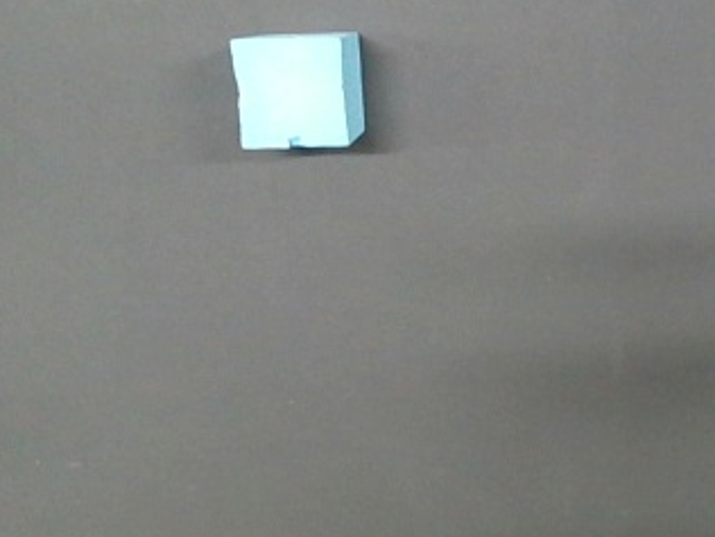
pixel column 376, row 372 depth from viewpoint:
23.5 inches.
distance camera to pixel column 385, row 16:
21.0 inches.
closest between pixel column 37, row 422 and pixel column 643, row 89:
Pixel column 643, row 89.
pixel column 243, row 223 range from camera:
23.0 inches.
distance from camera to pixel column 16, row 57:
22.7 inches.
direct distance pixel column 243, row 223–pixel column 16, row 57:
6.6 inches.
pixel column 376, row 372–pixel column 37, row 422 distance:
9.5 inches.
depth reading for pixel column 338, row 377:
23.7 inches.
